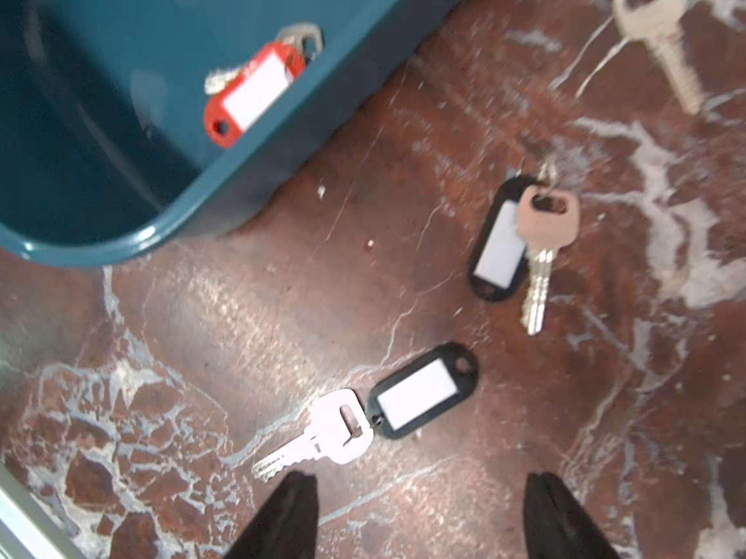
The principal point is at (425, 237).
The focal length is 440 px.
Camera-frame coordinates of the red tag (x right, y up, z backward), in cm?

[-7.3, 5.2, -17.8]

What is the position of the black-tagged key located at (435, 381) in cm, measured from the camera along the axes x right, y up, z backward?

[0.7, -5.2, -17.3]

